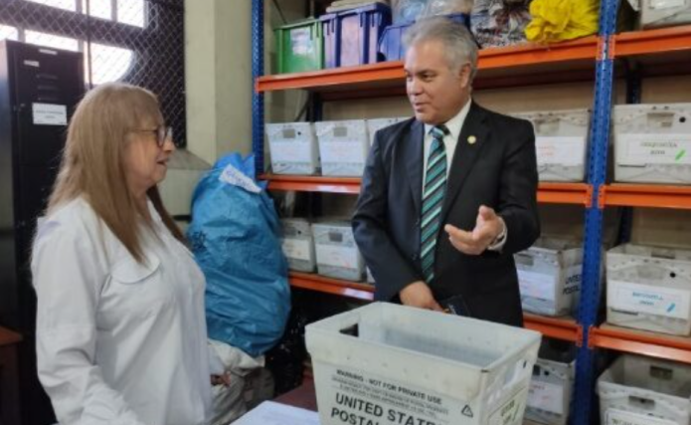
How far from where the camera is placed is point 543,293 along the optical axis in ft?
7.07

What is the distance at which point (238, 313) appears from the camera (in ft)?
8.34

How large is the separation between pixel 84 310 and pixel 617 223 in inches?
92.0

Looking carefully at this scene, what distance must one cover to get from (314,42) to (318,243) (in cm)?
108

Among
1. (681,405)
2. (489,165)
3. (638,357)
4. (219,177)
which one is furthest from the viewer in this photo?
(219,177)

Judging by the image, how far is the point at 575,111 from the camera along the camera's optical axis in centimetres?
203

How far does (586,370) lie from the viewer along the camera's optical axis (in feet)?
6.82

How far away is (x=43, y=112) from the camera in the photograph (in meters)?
2.04

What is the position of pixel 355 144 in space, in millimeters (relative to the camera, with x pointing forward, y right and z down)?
(2588, 49, -332)

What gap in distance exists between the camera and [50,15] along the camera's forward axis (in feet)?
8.13

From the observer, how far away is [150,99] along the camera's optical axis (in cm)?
116

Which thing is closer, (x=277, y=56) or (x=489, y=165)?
(x=489, y=165)

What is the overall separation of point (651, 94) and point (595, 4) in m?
0.67

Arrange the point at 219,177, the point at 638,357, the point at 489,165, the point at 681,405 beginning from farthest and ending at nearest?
the point at 219,177 > the point at 638,357 > the point at 681,405 > the point at 489,165

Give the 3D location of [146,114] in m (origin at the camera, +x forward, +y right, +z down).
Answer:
(1.13, -0.43, -0.21)

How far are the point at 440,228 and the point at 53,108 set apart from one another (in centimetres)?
162

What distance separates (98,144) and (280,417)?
26.0 inches

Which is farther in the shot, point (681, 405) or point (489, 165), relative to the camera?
point (681, 405)

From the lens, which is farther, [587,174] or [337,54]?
[337,54]

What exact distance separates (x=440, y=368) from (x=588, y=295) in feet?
5.39

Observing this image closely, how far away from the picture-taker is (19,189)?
2.00m

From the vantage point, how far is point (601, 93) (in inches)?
77.7

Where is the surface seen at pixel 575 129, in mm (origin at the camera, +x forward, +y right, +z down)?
(2035, 887, -319)
